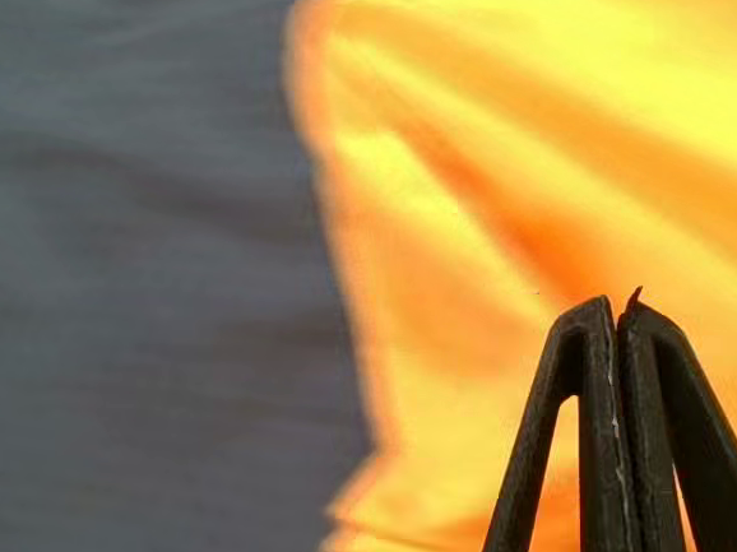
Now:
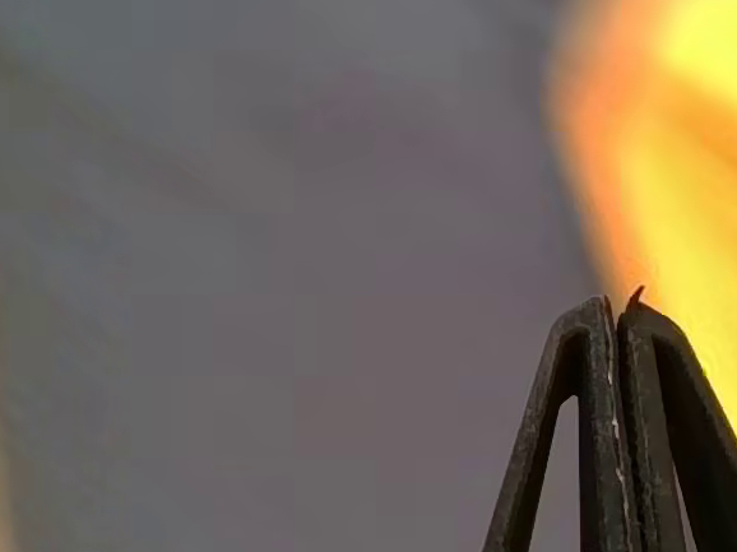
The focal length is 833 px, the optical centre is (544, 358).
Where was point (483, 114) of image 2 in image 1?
[50, 263]
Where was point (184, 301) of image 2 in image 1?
out of view
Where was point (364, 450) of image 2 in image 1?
[14, 539]
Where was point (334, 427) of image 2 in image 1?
out of view
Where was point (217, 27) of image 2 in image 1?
out of view
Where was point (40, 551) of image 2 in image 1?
out of view
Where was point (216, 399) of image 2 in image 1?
out of view
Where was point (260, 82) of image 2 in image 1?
out of view
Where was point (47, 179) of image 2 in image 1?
out of view
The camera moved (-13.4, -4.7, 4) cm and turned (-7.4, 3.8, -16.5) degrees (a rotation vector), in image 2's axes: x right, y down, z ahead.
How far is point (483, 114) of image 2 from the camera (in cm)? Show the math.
Match in image 1: (50, 263)
Lens distortion: small
Corrected for the turn = (50, 263) rotated by (7.4, -3.8, 16.5) degrees = (21, -11)
Shift in x = 21 − 483 = -462 px
Pixels from centre = 21 − 544 = -523 px
Depth = (focal length × move right − pixels from centre × move ahead) / shift = (833 × (-13.4) − (-523) × 4) / (-462) = (-11162.2 − (-2092)) / (-462) = -9070.2 / (-462) = 19.6 cm
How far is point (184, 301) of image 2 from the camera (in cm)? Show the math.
Match in image 1: out of view, so can't triangulate
Depth ≈ 20.2 cm
